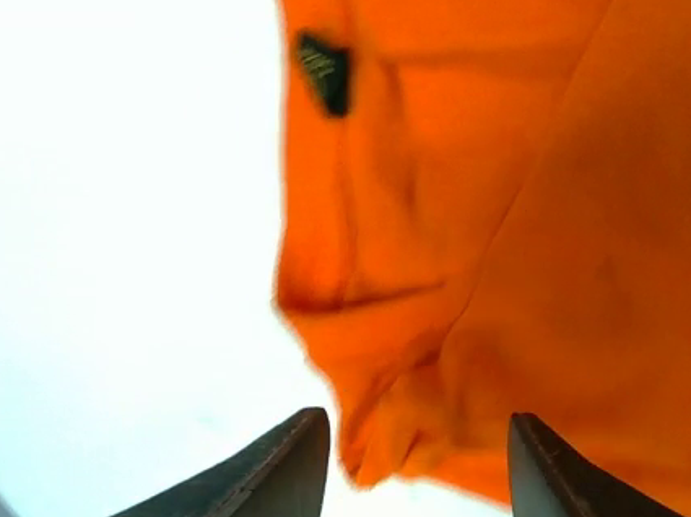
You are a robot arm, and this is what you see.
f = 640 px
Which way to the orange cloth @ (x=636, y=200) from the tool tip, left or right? right
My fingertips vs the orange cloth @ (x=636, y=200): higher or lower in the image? lower
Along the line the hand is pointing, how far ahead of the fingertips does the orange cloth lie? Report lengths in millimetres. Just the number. 48
